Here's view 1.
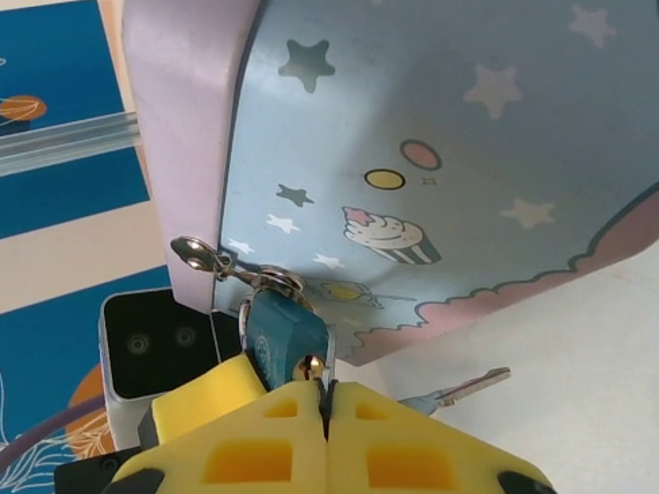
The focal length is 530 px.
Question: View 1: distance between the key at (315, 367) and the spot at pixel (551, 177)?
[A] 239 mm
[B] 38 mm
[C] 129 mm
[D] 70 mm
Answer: D

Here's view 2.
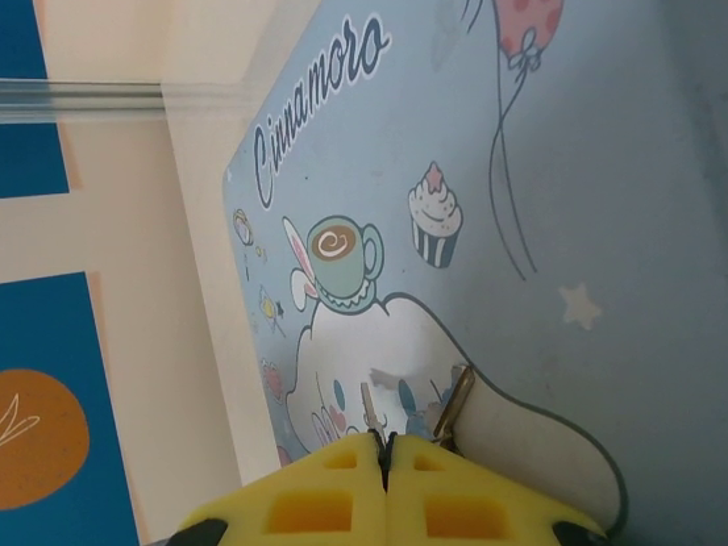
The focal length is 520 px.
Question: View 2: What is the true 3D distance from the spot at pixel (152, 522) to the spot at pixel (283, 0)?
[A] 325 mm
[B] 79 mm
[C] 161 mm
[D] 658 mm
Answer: D

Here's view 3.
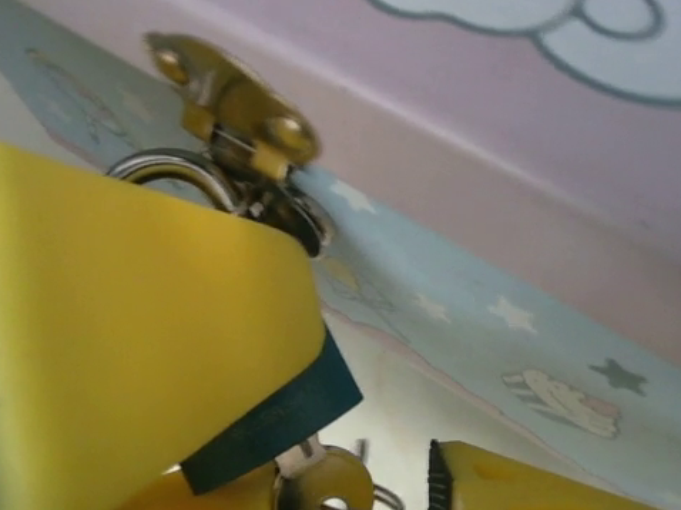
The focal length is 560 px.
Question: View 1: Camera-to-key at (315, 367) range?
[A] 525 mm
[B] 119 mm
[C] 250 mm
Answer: B

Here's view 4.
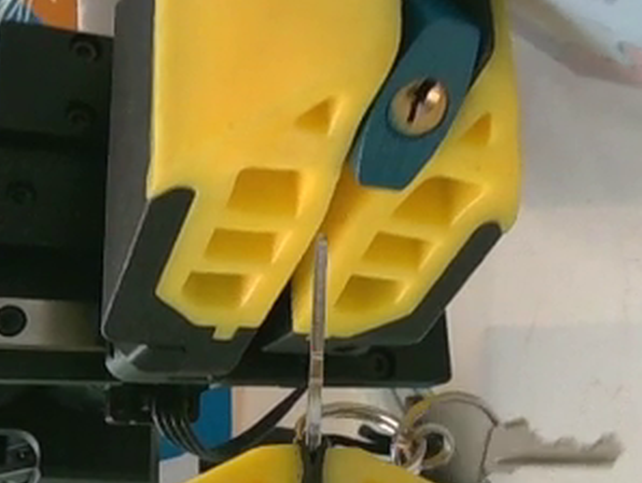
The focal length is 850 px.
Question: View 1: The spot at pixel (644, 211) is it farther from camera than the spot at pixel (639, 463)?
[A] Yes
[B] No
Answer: B

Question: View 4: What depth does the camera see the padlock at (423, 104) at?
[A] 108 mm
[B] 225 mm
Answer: A

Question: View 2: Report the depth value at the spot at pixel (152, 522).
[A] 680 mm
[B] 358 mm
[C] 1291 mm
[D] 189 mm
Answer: A

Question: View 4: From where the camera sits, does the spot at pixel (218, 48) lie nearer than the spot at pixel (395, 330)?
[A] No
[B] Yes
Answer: B

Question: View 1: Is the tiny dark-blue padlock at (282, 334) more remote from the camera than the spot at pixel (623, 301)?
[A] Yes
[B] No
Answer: B

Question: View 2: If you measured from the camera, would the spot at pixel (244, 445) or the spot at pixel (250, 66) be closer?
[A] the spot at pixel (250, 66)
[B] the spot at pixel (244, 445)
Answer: A

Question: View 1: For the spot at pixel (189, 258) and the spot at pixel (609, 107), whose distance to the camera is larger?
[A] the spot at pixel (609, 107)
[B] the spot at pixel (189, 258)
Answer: B

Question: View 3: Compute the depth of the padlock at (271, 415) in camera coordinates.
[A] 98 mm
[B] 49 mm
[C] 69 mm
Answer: C

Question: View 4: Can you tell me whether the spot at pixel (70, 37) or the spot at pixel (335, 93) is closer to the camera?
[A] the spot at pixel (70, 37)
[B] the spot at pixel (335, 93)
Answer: B

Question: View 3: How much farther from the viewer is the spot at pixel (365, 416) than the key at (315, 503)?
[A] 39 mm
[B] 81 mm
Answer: B

